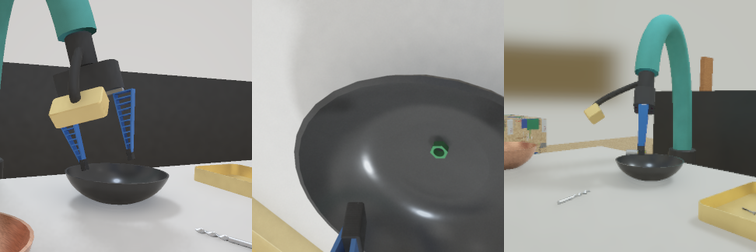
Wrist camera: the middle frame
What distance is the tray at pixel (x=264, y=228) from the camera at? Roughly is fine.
28 cm
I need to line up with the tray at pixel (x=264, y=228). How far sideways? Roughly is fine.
16 cm left
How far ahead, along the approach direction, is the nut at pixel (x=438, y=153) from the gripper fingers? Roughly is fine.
5 cm
